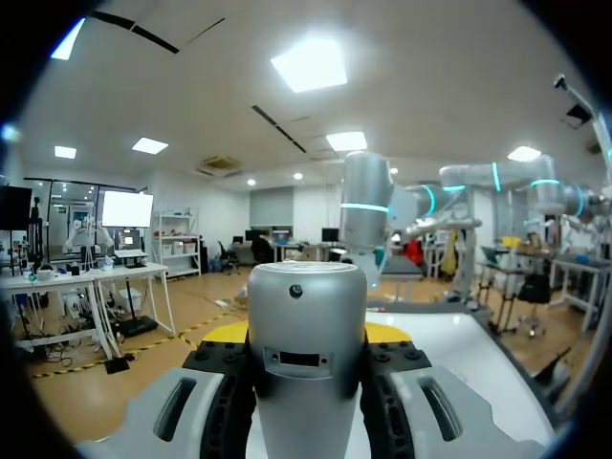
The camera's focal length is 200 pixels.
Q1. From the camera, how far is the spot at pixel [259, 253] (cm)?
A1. From the viewpoint of this photo, the spot at pixel [259, 253] is 512.3 centimeters away.

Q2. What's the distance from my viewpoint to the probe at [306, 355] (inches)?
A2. In this image, the depth of the probe at [306, 355] is roughly 2.7 inches.

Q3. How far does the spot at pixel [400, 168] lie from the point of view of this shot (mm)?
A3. From the viewpoint of this photo, the spot at pixel [400, 168] is 4049 millimeters away.

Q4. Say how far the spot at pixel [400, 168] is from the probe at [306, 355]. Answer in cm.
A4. As the crow flies, the spot at pixel [400, 168] to the probe at [306, 355] is 472.2 centimeters.

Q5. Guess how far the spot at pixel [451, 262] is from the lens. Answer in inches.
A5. From the viewpoint of this photo, the spot at pixel [451, 262] is 136.2 inches away.

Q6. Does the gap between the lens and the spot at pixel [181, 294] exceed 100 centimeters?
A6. Yes

